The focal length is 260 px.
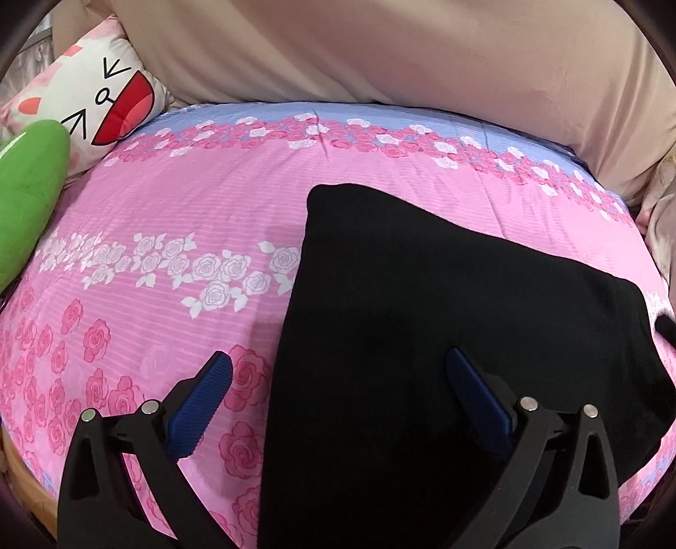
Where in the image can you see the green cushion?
(25, 191)

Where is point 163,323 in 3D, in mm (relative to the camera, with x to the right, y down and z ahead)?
(-126, 36, 157)

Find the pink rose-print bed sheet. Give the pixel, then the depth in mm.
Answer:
(178, 220), 222 mm

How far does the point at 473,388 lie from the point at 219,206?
0.252 meters

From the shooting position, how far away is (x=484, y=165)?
0.308 m

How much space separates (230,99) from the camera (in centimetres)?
43.8

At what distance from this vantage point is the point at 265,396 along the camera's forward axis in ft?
0.439

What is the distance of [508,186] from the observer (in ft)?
0.916

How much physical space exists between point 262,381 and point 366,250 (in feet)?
0.316

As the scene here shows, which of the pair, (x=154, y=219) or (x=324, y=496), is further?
(x=154, y=219)

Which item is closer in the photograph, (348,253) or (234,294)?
(348,253)

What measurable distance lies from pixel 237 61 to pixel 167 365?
1.685 ft

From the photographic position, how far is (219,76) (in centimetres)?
37.7

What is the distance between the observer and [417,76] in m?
0.321

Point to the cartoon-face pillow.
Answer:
(96, 97)

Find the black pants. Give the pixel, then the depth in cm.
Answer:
[443,337], 11.4 cm

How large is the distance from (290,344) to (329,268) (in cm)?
4.5

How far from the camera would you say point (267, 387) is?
5.42 inches

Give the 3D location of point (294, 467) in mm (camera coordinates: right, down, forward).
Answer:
(-17, 80, 85)

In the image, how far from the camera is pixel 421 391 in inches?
3.96

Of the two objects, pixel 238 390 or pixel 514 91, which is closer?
pixel 238 390
